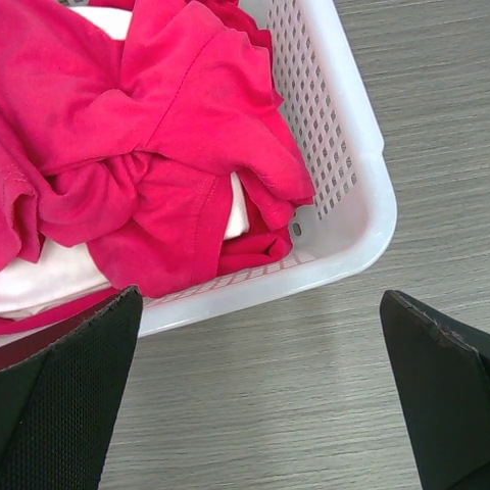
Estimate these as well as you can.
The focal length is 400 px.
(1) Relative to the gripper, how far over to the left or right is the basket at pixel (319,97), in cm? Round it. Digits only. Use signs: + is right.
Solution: 3
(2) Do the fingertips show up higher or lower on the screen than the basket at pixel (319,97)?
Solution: lower
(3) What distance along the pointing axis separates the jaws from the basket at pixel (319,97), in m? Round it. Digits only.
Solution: 0.15
